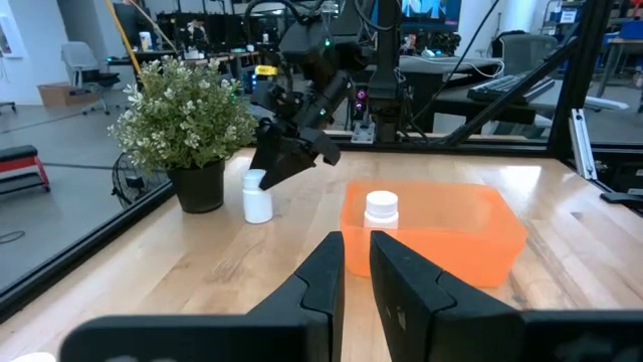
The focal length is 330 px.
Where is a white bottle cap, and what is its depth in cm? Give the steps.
Position in the image: (380, 199)
Edge pixels: (367, 204), (397, 204)
Span in the image = 397 - 367 = 30 px
Physical span ≈ 3.3 cm
Distance from the camera = focal length * physical span / span in the image = 330 * 3.3 / 30 = 36.3 cm
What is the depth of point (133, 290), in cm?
33.7
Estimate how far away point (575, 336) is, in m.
0.035
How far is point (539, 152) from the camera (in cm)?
67.6
